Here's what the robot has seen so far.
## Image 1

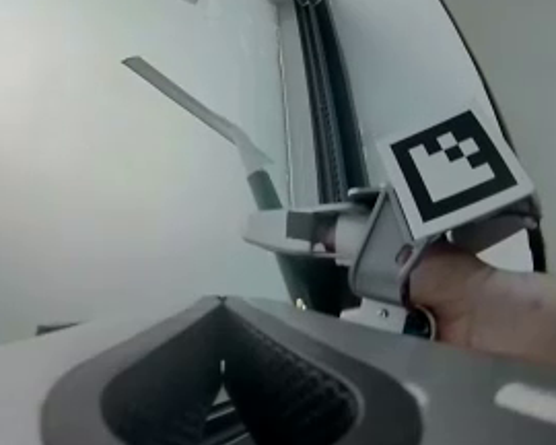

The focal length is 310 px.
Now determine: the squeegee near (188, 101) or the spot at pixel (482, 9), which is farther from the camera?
The spot at pixel (482, 9).
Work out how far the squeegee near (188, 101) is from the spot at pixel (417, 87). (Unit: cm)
~44.5 cm.
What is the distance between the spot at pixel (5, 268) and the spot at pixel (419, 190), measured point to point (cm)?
~23.2 cm.
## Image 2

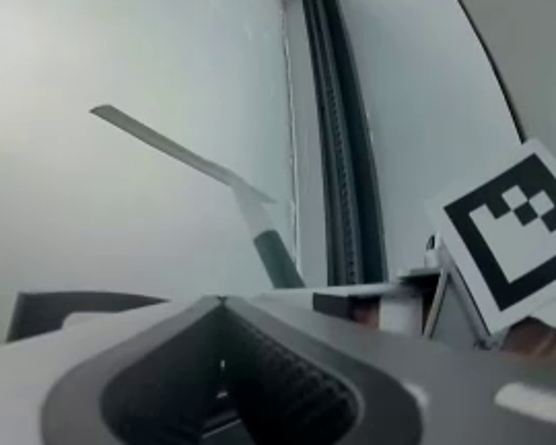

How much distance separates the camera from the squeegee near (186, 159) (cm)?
~26.6 cm.
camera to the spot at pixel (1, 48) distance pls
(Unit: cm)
~12.7 cm.
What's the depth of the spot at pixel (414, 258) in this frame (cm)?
~48.4 cm.
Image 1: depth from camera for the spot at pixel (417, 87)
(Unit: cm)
~53.7 cm.
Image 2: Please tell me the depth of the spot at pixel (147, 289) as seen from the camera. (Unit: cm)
~22.7 cm.
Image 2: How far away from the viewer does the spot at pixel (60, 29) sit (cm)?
~16.5 cm.
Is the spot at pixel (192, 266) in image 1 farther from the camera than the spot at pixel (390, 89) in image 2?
No.
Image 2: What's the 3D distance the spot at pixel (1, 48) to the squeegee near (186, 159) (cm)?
~17.3 cm.
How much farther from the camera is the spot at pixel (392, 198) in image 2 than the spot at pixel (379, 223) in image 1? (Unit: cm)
34.7 cm.
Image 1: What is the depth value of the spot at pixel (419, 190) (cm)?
~15.8 cm.
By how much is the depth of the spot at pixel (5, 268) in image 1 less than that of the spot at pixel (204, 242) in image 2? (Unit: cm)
15.3 cm.
